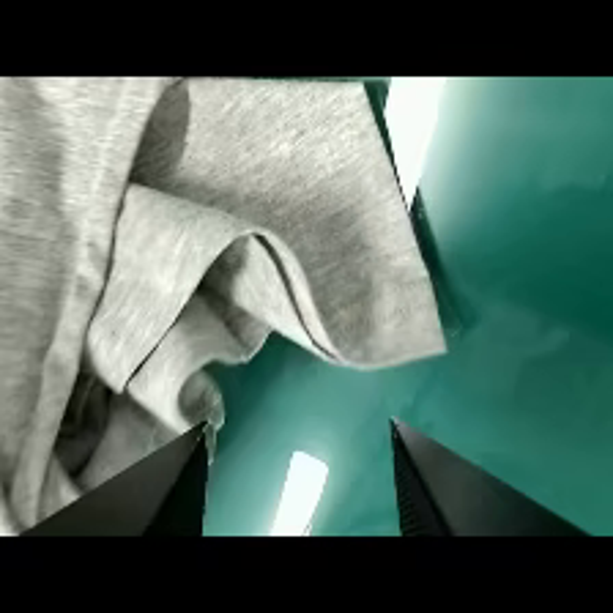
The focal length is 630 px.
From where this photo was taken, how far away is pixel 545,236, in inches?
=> 6.3
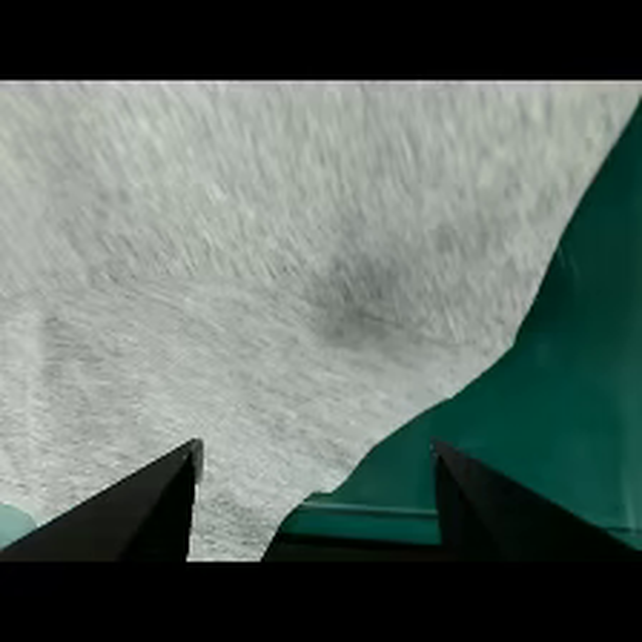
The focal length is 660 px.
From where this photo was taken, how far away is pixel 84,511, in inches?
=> 4.9
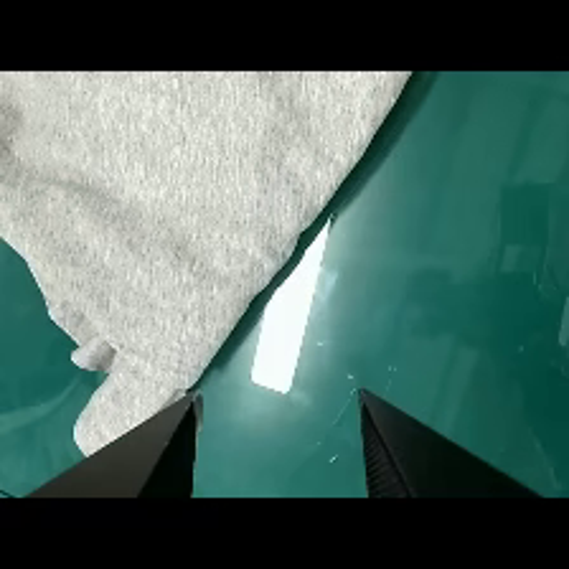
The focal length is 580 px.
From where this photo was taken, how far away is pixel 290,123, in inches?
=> 10.2
